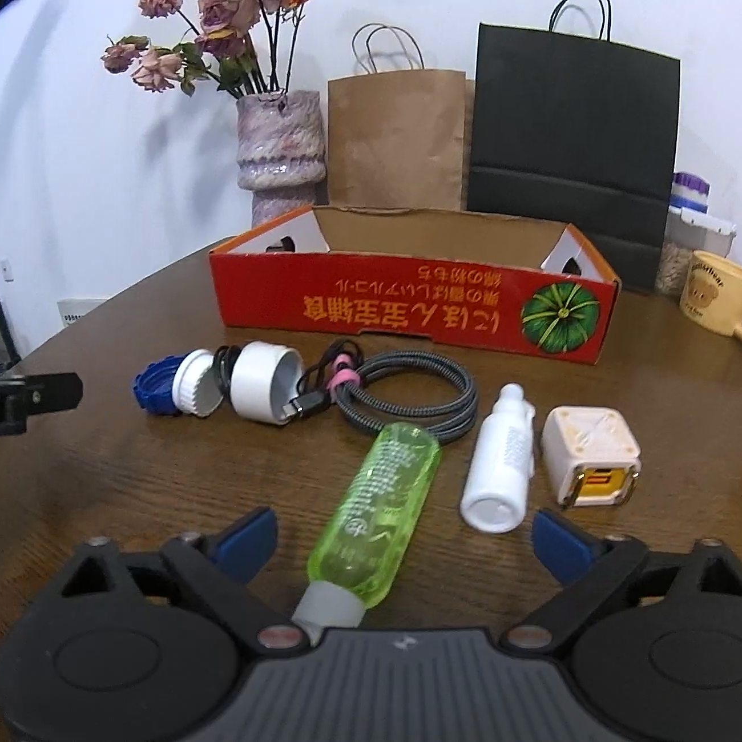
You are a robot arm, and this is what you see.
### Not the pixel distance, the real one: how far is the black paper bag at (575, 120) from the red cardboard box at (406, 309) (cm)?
roughly 34.4 centimeters

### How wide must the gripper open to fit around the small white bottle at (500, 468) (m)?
About 0.030 meters, judging by the image.

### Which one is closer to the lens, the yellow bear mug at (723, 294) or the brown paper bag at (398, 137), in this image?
The yellow bear mug is nearer.

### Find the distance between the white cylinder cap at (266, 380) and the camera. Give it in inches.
8.8 inches, roughly.

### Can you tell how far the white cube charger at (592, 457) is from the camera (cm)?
I'd say 18.4 centimeters.

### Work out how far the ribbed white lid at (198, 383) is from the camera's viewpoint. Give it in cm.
That's 23.1 centimeters.

